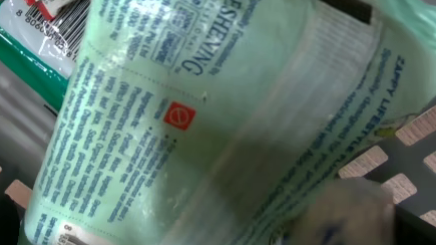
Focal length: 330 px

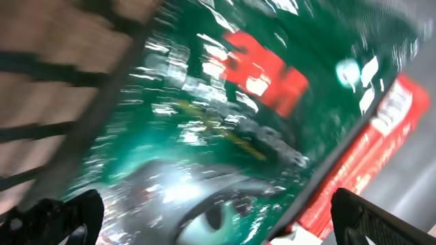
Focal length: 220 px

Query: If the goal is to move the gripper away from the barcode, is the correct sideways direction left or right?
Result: left
